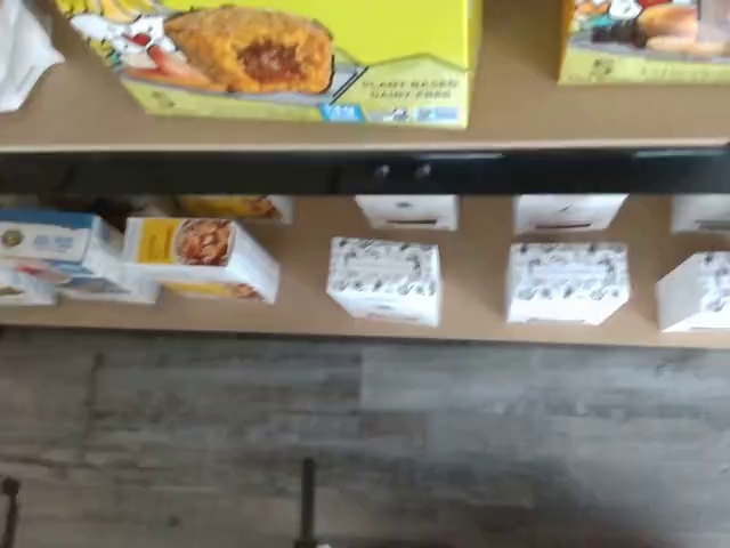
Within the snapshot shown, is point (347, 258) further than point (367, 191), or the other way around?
point (347, 258)

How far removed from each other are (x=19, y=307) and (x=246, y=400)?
1.200 ft

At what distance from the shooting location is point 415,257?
778mm

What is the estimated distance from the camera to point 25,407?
1090 millimetres

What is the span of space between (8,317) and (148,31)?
91.3 centimetres

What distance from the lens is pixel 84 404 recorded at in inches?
42.33

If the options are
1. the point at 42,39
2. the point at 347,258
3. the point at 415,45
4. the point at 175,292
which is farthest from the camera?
the point at 175,292

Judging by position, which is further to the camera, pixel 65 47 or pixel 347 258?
pixel 347 258

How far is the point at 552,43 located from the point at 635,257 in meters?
0.676

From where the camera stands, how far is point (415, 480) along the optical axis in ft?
3.204

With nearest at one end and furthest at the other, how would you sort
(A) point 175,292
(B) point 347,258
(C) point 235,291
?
(B) point 347,258, (C) point 235,291, (A) point 175,292

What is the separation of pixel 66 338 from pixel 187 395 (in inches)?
8.96

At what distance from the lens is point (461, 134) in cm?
30.8

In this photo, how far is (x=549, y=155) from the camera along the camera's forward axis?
317 millimetres

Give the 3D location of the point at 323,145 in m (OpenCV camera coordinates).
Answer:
(-0.024, -0.065, 0.319)

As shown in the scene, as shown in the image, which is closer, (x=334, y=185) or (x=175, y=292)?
(x=334, y=185)

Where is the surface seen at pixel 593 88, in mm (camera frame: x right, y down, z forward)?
(96, -86, 302)

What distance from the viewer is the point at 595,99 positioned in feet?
0.988

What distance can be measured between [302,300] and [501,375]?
0.305 metres

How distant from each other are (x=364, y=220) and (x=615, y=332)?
0.378 metres

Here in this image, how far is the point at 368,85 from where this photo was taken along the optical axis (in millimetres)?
280

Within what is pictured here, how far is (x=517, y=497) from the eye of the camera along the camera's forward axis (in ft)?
3.122

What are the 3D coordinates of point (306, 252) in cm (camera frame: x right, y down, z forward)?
(-10.0, -4.9, 100.2)
